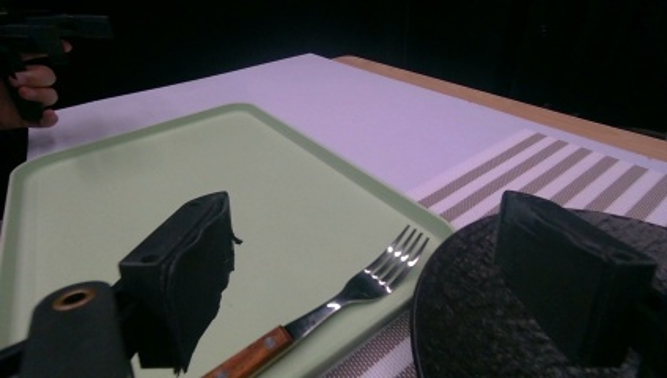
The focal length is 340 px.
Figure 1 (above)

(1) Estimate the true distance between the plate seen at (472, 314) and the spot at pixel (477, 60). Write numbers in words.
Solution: One hundred fifty centimetres
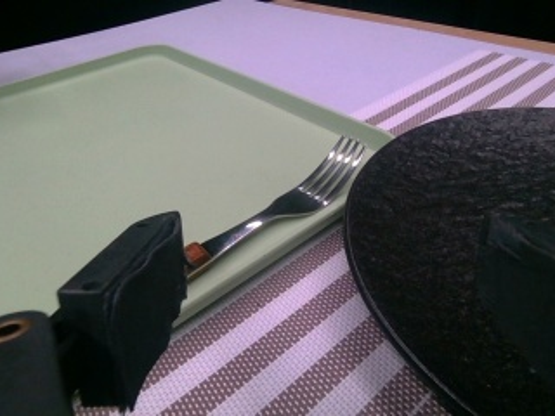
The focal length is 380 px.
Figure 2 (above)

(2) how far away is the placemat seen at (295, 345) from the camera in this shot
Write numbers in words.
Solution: Fourteen centimetres
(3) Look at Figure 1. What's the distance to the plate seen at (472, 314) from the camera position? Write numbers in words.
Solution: Eighteen centimetres
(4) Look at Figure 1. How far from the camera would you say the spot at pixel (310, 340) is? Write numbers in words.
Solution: Nineteen centimetres
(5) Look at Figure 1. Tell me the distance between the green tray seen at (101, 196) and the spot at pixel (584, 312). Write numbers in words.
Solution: Thirty-six centimetres
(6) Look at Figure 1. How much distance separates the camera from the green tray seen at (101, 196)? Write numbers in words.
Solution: Thirty-two centimetres
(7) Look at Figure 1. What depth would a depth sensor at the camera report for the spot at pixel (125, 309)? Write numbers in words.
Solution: Six centimetres
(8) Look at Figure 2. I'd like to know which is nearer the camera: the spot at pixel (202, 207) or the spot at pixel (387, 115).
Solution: The spot at pixel (202, 207)
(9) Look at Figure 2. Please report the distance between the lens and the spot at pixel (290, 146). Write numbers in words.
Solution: Twenty-six centimetres
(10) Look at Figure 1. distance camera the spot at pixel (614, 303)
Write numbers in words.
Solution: Six centimetres
